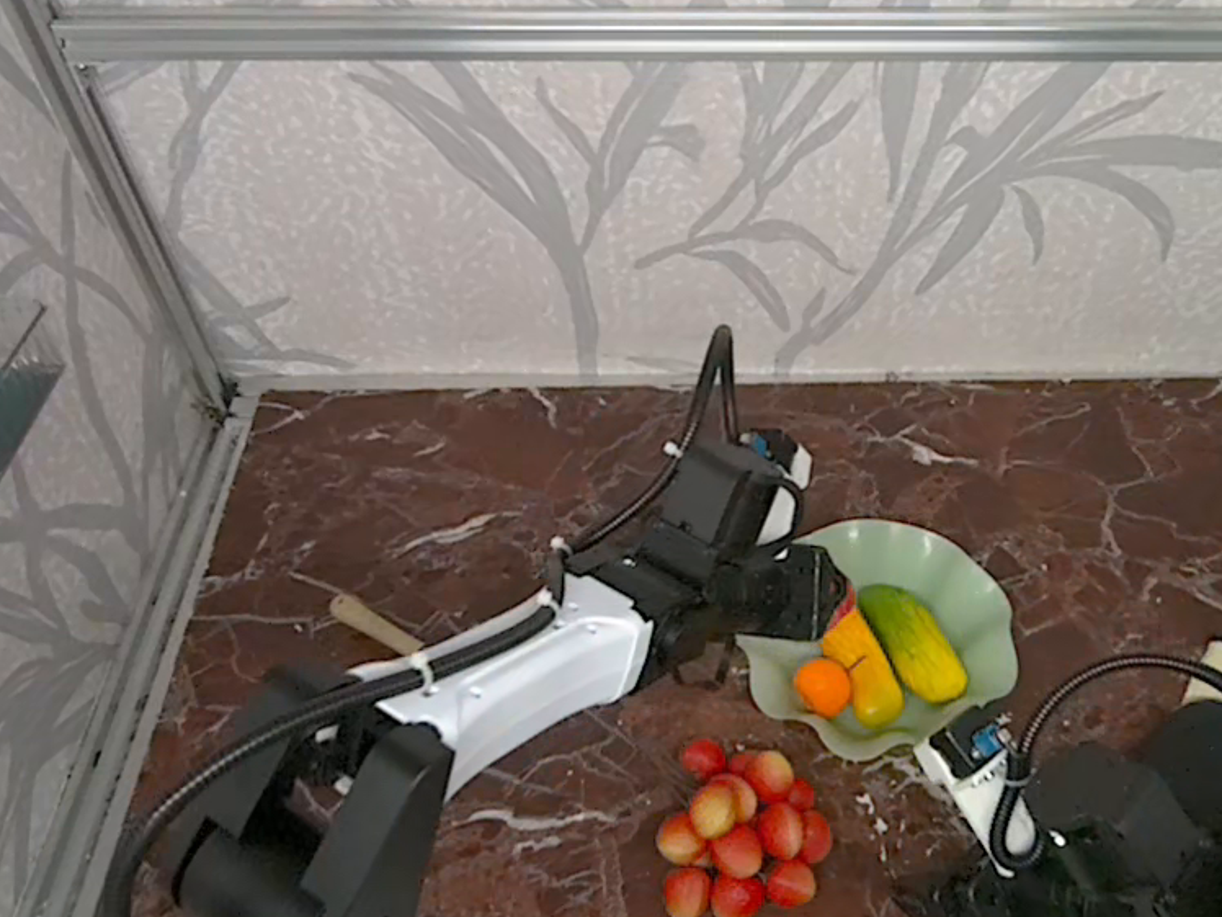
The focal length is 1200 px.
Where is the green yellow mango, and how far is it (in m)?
(927, 662), 0.978 m
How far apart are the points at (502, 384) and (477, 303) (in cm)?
9.2
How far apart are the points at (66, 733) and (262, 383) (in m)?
0.412
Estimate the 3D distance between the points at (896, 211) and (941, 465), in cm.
24.6
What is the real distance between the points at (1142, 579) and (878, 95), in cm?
49.0
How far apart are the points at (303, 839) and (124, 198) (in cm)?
76.6
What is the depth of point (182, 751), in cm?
97.6
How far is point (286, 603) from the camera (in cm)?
106.8
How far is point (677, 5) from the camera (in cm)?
96.6
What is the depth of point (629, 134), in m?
1.062
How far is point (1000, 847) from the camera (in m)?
0.691
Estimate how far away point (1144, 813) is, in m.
0.598
